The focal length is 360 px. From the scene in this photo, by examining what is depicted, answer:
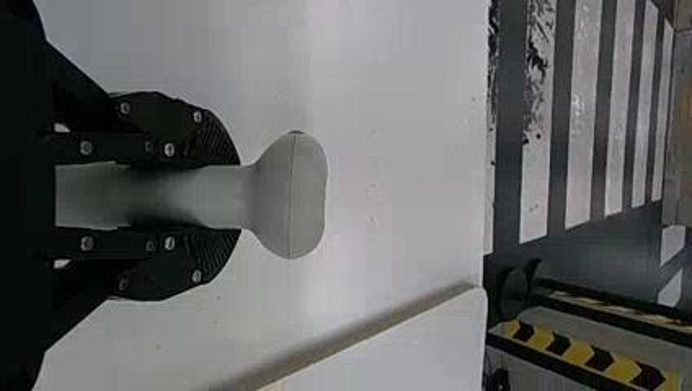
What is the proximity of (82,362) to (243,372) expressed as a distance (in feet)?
0.36

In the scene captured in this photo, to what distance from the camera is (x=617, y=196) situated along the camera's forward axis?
350.0cm

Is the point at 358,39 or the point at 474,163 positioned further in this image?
the point at 474,163

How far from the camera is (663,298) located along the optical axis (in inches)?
211.99

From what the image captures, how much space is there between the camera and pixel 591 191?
9.786 feet

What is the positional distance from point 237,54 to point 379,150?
16.3 centimetres

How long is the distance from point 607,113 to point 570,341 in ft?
7.40

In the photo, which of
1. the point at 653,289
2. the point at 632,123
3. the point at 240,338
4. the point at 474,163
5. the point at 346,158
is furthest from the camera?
the point at 653,289

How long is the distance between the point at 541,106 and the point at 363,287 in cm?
236.2

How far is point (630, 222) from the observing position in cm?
386.4

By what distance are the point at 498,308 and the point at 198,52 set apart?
2.21 m

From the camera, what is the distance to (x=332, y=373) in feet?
1.04

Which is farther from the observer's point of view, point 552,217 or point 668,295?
point 668,295

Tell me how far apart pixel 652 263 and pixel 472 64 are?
582.7cm

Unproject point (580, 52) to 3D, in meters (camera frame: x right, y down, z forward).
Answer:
(1.721, -1.065, 2.645)

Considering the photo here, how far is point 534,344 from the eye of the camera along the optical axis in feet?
6.51

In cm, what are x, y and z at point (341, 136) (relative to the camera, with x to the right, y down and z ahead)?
(-0.9, -5.4, 33.2)

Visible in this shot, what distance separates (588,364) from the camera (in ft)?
5.86

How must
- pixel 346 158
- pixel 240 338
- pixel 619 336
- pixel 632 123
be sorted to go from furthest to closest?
1. pixel 632 123
2. pixel 619 336
3. pixel 346 158
4. pixel 240 338

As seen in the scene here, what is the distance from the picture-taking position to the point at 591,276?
3.15 meters

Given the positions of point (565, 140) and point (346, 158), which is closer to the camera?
point (346, 158)

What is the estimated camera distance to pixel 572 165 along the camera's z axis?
8.795ft

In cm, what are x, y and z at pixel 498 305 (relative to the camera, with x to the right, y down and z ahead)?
(86.1, 65.5, 206.7)
